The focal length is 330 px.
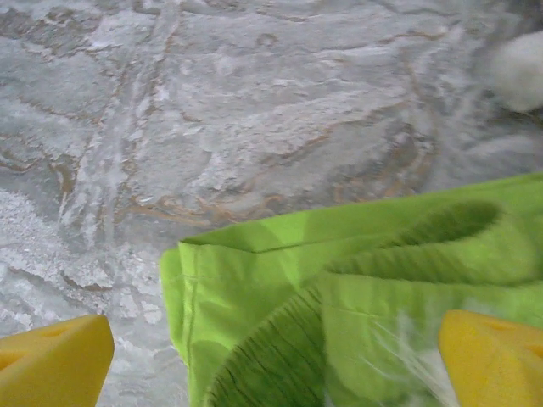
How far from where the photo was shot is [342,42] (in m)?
0.236

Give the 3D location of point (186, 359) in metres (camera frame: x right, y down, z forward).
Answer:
(-0.048, 0.086, 0.182)

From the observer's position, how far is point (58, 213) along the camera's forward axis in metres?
0.236

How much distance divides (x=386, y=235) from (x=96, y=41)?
0.262 meters

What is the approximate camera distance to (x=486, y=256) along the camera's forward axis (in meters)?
0.126

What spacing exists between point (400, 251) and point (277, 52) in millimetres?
170

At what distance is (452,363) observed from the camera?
8.8 cm

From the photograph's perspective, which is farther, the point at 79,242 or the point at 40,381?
the point at 79,242

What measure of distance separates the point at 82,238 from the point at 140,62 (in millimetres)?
138

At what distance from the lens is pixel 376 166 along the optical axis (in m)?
0.216

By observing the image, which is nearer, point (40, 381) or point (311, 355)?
point (40, 381)

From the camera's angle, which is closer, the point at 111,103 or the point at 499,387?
the point at 499,387

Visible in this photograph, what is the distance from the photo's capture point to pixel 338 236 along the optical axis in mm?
182

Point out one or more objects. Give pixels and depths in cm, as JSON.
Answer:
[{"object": "green cloth", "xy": [339, 287], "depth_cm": 13.6}]

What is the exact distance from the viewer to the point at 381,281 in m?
0.127

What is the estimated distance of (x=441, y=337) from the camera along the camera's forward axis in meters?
0.094

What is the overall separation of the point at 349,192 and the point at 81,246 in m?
0.186

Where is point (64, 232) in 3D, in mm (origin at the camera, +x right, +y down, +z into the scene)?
(-147, 20, 232)
